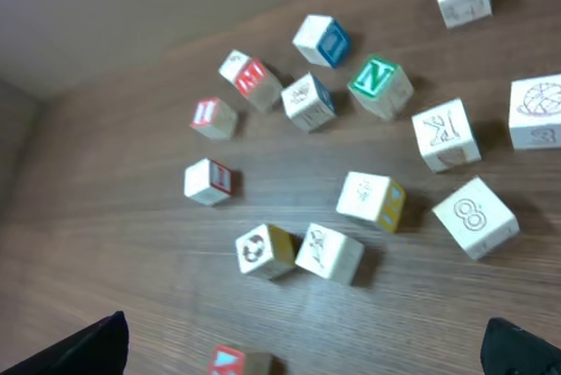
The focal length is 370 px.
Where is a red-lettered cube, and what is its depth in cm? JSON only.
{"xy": [215, 116], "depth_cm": 35.8}
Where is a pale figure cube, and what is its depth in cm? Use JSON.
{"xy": [479, 221], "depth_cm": 19.0}
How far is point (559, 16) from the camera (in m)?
0.23
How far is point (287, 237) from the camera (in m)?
0.28
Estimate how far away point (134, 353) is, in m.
0.35
